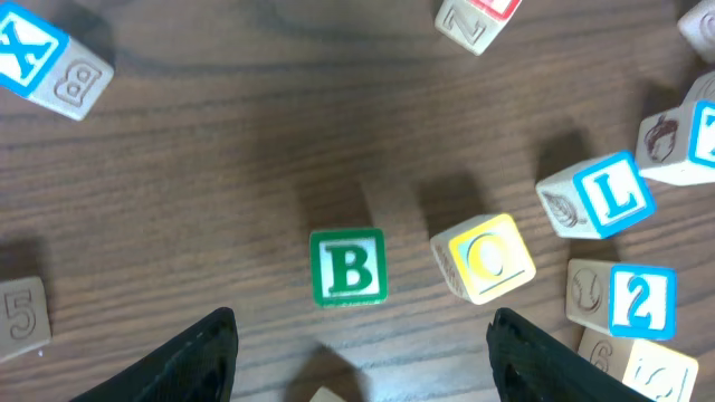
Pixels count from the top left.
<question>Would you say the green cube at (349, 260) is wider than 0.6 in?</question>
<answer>yes</answer>
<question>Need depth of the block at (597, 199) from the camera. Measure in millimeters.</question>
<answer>155 mm, roughly.</answer>
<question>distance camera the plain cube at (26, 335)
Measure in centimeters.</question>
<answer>Close to 15.0 cm.</answer>
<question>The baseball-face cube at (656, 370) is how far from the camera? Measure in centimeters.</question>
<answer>Close to 14.9 cm.</answer>
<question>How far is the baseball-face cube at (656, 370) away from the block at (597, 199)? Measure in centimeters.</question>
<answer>My estimate is 7.4 cm.</answer>
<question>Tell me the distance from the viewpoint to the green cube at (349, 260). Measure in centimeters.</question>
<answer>About 14.4 cm from the camera.</answer>
